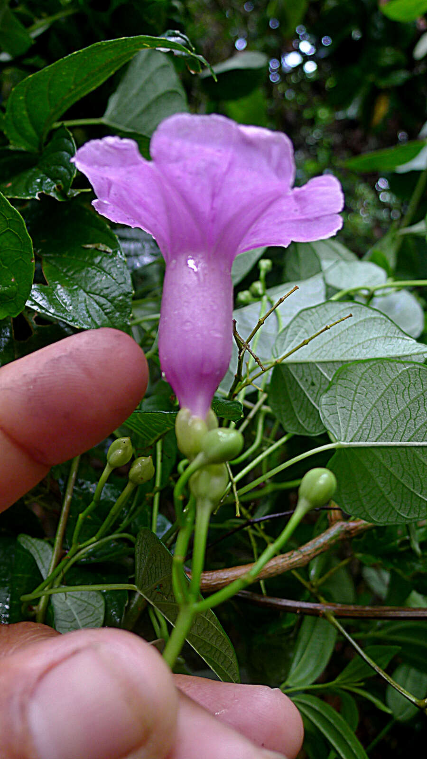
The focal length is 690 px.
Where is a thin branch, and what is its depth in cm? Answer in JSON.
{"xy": [289, 557], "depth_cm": 15.0}
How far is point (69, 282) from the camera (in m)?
0.151
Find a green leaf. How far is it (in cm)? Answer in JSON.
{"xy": [72, 85], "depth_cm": 15.7}
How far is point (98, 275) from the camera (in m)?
0.152
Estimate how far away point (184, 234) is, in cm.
11.4
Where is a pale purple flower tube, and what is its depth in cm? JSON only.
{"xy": [207, 226], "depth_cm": 11.4}
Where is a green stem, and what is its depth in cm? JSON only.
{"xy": [60, 535], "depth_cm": 14.8}
